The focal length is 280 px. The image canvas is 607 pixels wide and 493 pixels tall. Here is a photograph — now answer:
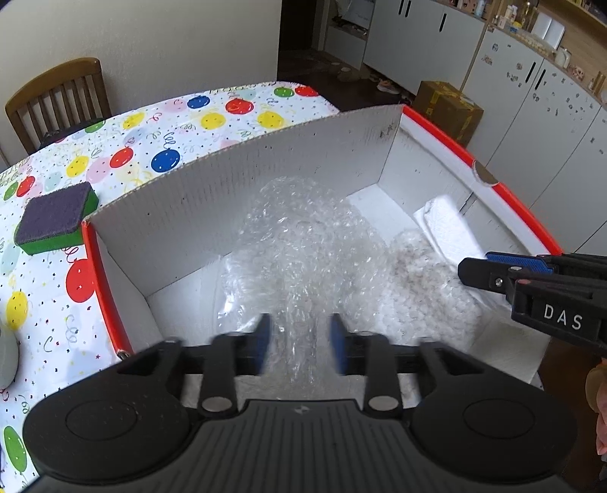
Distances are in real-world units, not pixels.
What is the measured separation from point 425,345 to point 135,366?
3.68 inches

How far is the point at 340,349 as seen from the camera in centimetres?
9.6

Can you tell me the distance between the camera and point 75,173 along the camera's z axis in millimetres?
280

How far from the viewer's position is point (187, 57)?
813mm

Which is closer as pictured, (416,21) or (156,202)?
(156,202)

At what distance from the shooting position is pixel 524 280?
101mm

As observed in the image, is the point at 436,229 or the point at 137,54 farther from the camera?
the point at 137,54

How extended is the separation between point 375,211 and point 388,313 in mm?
137

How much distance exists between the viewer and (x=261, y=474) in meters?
0.038

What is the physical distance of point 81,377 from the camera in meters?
0.162

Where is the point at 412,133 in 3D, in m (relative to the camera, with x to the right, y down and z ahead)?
(0.101, -0.107, 0.226)

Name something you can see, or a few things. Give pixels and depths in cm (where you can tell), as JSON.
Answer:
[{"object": "wooden chair", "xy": [57, 99]}, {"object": "box", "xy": [266, 167], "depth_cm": 19.1}, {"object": "brown carton", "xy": [450, 110], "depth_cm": 125.5}, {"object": "balloon-print worktop", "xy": [152, 144], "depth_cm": 31.5}, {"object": "green sponge", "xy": [55, 224]}]

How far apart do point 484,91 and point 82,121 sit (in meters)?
1.984

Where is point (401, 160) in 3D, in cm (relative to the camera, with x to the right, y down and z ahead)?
(9.9, -9.0, 25.7)

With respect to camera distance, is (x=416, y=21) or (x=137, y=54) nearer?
(x=137, y=54)

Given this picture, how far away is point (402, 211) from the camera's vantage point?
0.287 meters

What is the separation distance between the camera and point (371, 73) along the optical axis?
2.043 m

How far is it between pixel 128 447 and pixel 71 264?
0.868 feet
